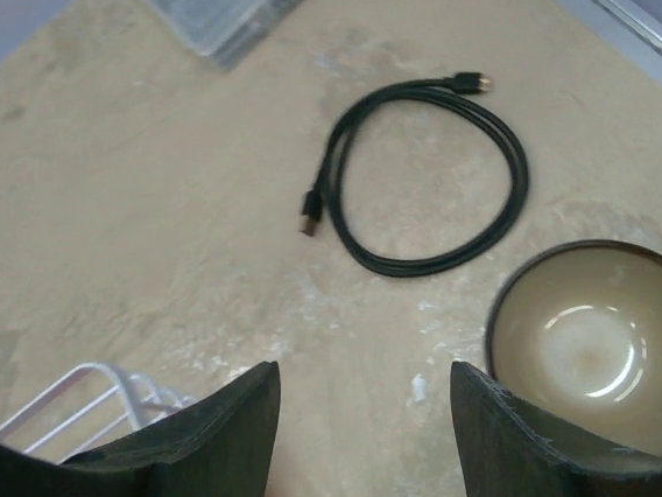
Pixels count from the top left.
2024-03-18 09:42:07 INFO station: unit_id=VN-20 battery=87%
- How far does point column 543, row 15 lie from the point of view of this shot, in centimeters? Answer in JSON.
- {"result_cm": 35.1}
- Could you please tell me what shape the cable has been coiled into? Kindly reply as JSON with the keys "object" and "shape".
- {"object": "cable", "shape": "roughly circular loop"}
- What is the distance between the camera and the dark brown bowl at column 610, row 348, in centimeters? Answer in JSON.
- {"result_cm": 28.4}
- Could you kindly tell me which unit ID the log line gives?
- VN-20
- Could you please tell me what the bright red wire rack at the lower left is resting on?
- The rack is white, not red; it's on the beige surface.
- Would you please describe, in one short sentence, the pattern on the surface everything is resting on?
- The surface is beige with mottled, whitish and greyish patches.
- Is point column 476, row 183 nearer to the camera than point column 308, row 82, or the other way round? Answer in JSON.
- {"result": "point column 476, row 183"}
